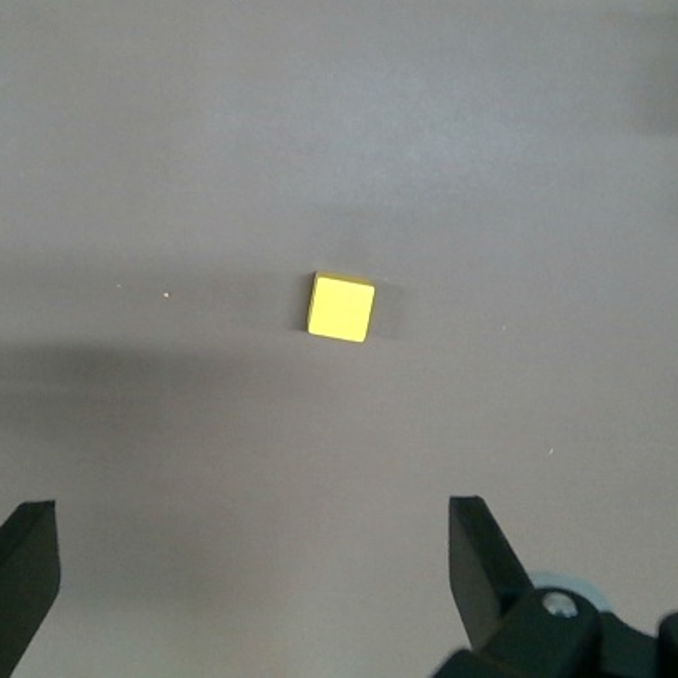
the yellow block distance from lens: 564 millimeters
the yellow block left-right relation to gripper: Right
